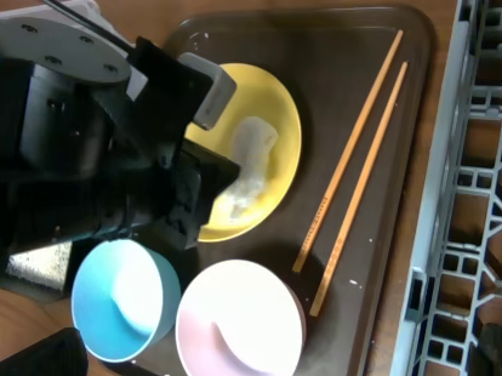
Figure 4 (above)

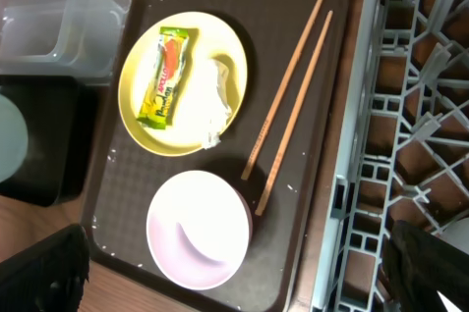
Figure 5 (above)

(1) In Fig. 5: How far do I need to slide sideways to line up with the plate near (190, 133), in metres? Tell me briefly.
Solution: Probably 0.054 m left.
